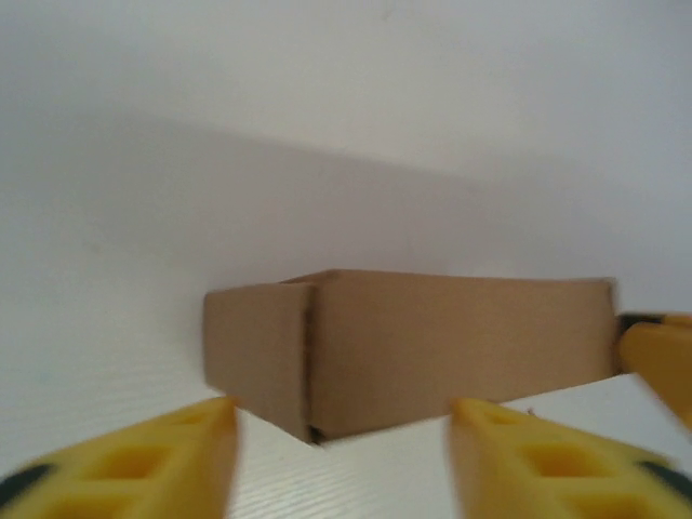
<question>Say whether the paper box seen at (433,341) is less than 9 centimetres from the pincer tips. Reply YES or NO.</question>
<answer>YES</answer>
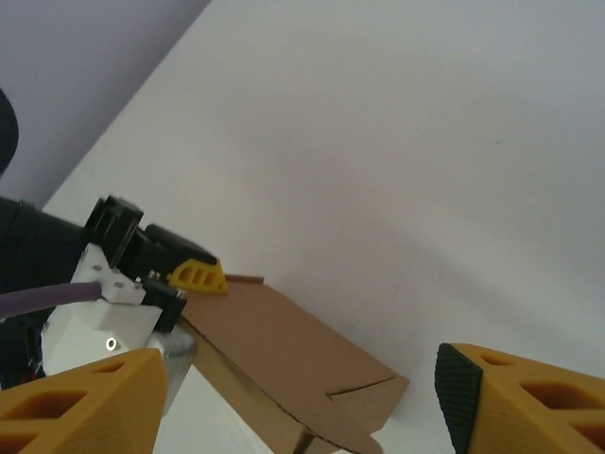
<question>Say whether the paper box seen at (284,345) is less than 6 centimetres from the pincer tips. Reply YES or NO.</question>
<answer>NO</answer>
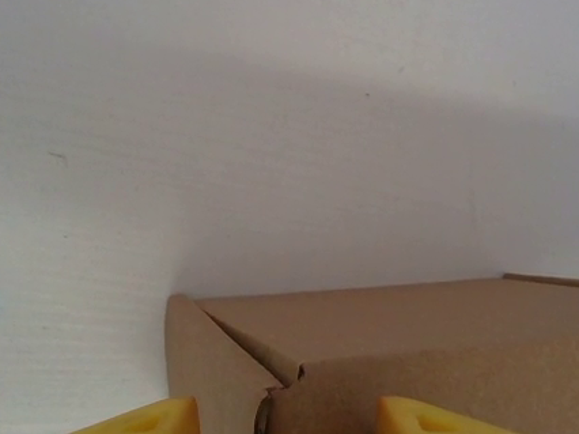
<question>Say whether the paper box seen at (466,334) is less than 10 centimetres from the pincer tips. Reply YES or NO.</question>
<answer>YES</answer>
